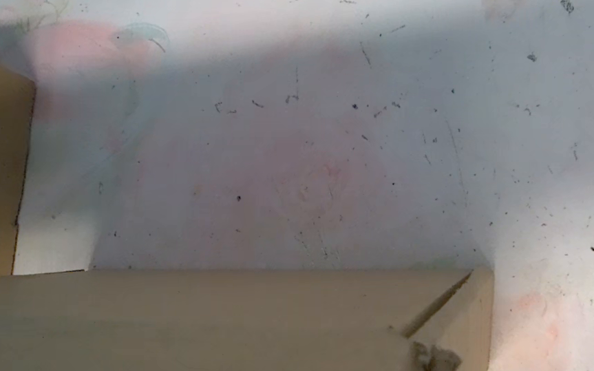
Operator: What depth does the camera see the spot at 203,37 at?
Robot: ~36.6 cm
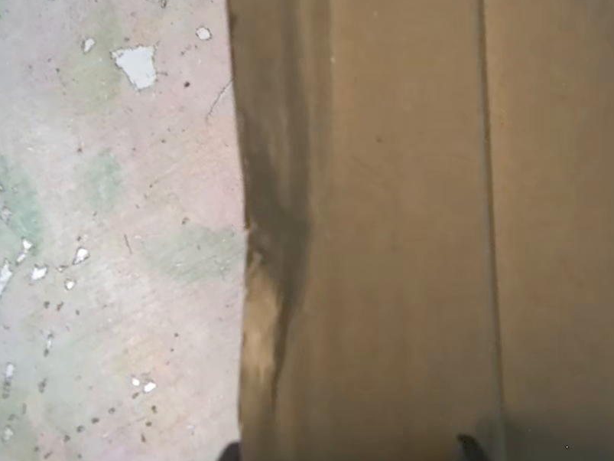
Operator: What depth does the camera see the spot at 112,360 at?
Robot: ~18.5 cm
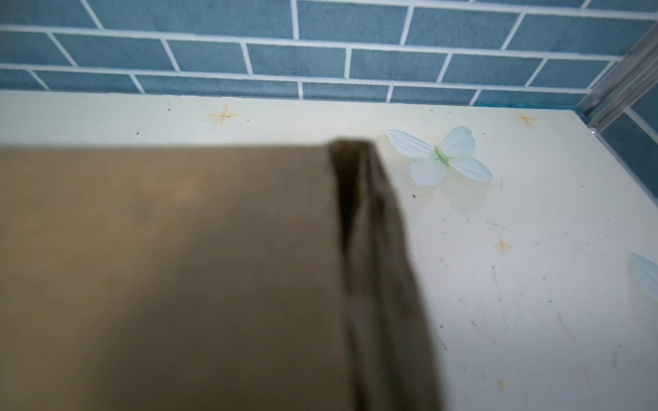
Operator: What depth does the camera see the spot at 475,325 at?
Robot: ~17.0 cm
